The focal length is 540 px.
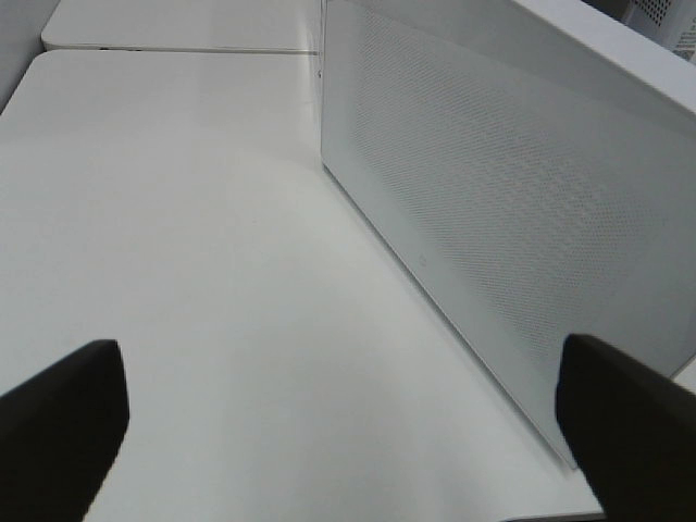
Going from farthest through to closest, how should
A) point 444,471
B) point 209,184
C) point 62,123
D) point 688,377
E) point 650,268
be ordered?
point 62,123 > point 209,184 > point 688,377 > point 444,471 > point 650,268

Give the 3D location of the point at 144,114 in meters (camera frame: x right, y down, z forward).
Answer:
(-0.223, -0.136, 0.597)

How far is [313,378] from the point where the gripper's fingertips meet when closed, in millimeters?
282

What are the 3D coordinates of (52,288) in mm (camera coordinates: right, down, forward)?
(-236, 41, 436)

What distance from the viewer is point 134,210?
499mm

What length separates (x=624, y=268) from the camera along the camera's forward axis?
0.262 m

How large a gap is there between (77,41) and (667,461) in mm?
776

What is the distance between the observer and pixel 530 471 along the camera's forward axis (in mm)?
355

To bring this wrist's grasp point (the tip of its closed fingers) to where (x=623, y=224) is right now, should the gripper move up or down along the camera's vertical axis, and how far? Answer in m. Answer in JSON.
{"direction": "up", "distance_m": 0.038}

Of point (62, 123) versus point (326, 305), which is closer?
point (326, 305)

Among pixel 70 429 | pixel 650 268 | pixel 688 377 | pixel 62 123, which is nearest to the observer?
pixel 70 429

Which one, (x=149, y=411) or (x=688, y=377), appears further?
(x=688, y=377)

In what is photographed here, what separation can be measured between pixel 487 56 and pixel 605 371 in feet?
0.760

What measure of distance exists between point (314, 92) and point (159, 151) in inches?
7.69

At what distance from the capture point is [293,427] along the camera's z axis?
1.205 ft

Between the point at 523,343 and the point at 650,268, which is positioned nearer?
the point at 650,268

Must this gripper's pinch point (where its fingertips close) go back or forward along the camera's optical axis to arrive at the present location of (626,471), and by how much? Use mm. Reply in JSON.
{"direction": "back", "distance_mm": 24}

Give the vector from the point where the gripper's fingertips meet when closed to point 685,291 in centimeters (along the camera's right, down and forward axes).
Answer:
(14.9, -0.8, 11.7)

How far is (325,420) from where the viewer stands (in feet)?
1.220

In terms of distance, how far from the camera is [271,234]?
1.596 ft

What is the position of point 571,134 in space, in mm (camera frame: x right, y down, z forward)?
(110, -50, 264)

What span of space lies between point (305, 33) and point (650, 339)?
0.609m

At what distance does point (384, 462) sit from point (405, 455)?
0.59 inches

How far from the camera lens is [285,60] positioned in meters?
0.685

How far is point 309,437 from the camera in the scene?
0.363 metres

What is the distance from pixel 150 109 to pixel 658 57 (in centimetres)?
51.5

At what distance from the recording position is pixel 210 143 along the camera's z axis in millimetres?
570
